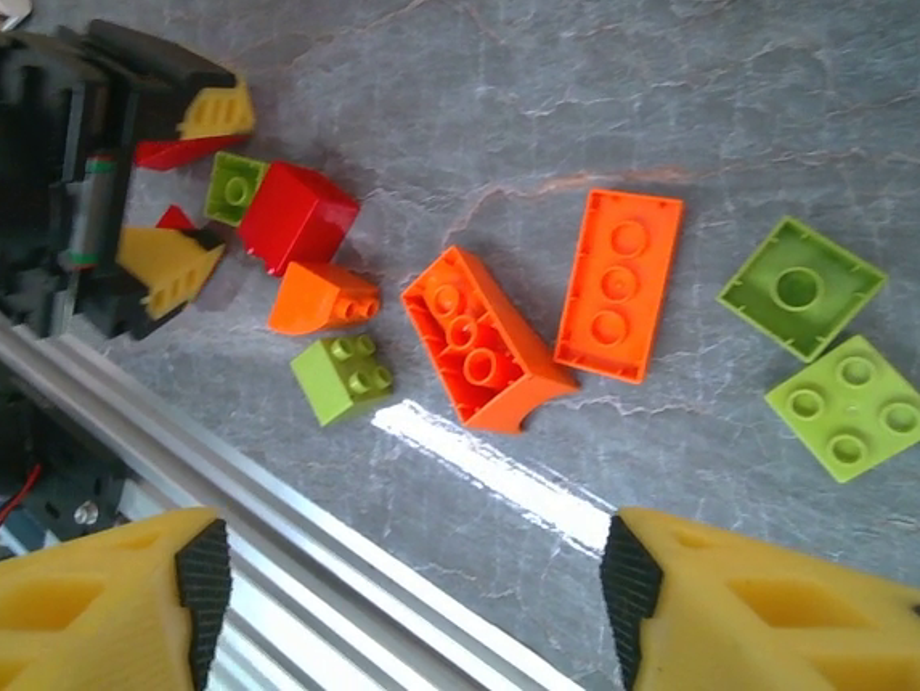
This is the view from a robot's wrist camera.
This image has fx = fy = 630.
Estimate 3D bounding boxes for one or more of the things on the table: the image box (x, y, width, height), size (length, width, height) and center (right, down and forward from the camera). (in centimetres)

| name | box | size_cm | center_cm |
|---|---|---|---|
| orange toy block | [401, 246, 179, 188] | [7.1, 3.7, 3.8] | [0.7, -0.3, 24.0] |
| green toy block | [291, 334, 101, 92] | [3.3, 2.6, 3.2] | [-4.6, 1.4, 27.0] |
| orange toy block | [268, 262, 113, 74] | [3.6, 3.3, 3.2] | [-5.4, -1.7, 27.1] |

